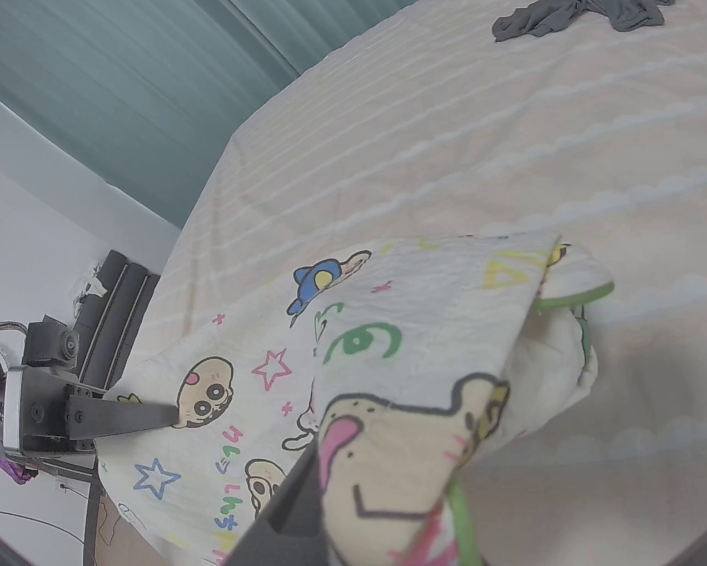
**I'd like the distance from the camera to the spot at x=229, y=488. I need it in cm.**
13.1 cm

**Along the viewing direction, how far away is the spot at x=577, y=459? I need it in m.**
0.115 m

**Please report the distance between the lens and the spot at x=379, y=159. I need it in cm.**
35.7 cm

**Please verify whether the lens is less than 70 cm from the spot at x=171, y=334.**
yes

